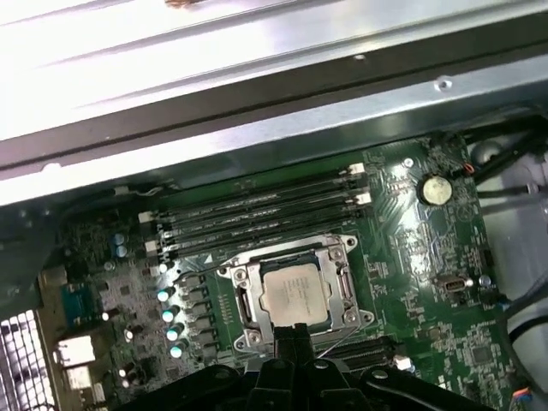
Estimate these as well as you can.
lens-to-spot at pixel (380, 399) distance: 10.3cm
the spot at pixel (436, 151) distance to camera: 24.2cm
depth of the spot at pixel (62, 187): 9.9cm
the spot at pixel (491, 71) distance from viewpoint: 9.3cm
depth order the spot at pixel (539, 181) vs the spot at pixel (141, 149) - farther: the spot at pixel (539, 181)
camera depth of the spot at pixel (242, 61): 27.0cm
